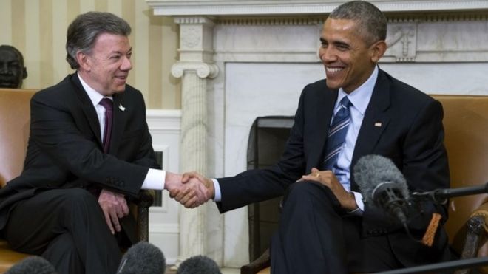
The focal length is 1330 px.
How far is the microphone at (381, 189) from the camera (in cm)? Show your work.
Edge pixels: (371, 154), (402, 225)
Real size across the line of sight ≈ 16.0 cm
Apparent size = √((402 − 371)² + (225 − 154)²) = 77 px
Depth = focal length × real size / apparent size = 1330 × 16.0 / 77 = 276.4 cm
